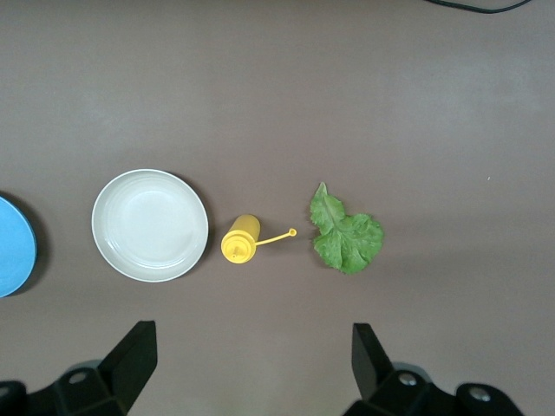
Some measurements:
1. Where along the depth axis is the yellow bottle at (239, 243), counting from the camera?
45.0 cm from the camera.
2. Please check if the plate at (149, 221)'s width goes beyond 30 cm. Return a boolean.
False
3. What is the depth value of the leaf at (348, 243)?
Its depth is about 58.9 cm.
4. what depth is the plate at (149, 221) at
Close to 58.9 cm.
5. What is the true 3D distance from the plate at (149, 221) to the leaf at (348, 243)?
The distance is about 35.1 cm.
